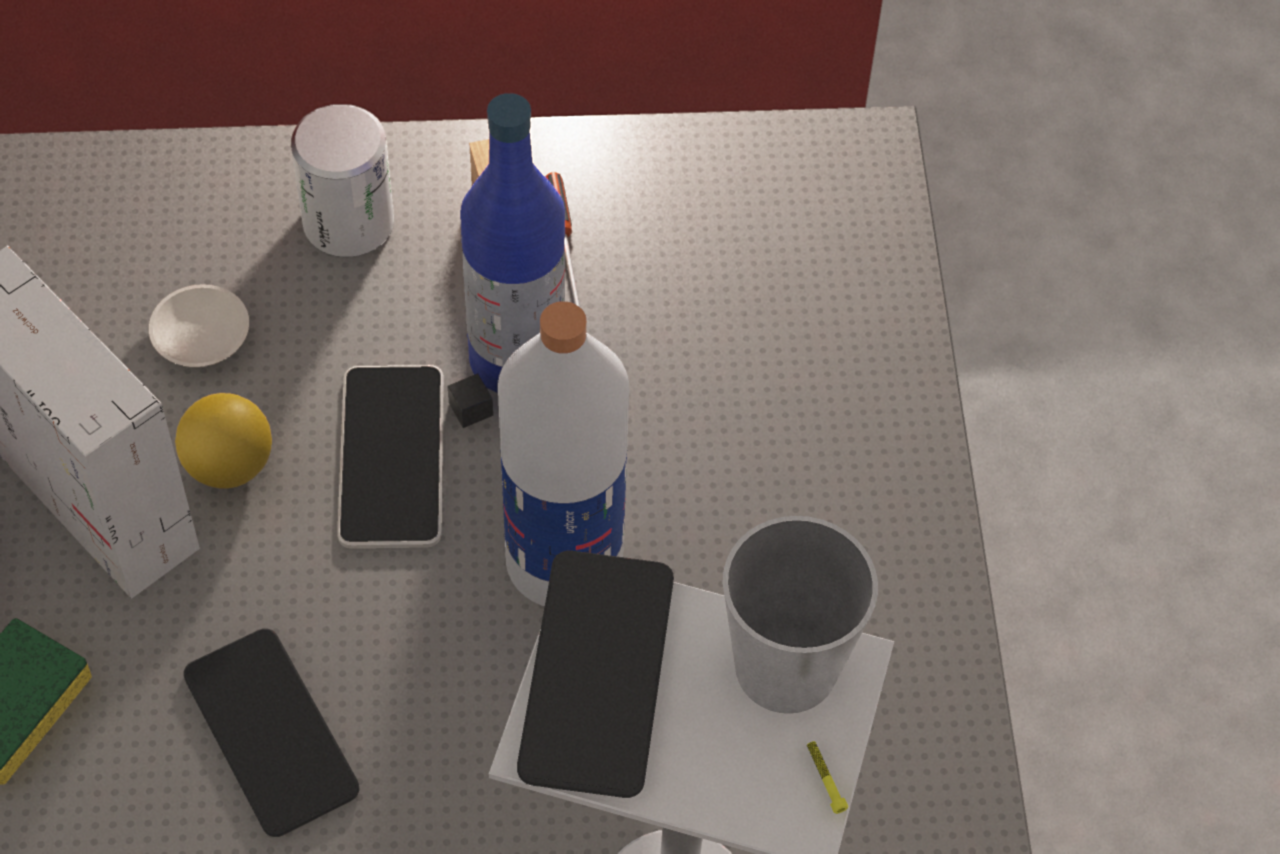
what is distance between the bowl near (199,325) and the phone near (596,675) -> 64 cm
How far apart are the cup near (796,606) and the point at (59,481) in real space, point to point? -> 60 cm
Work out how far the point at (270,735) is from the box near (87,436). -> 26 cm
